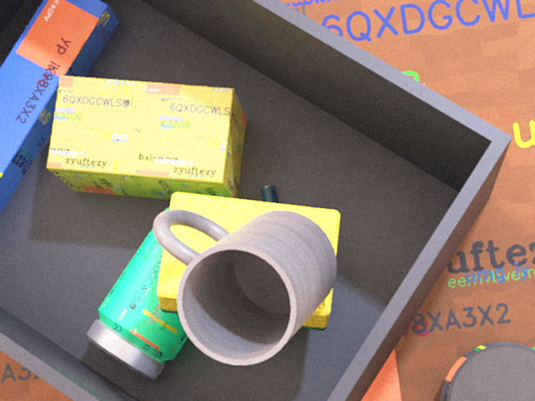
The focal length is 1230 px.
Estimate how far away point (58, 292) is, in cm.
87.9
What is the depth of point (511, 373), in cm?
69.9
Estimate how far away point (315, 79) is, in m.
0.817
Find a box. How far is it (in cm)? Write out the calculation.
Location: (146, 138)
Opposite edges: (52, 132), (243, 147)
Apparent size = √((243 − 52)² + (147 − 132)²) = 192 px
Actual size ≈ 13.5 cm
Distance from the camera = focal length × actual size / apparent size = 1230 × 13.5 / 192 = 86.5 cm
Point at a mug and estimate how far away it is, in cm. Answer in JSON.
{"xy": [244, 286], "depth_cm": 75.3}
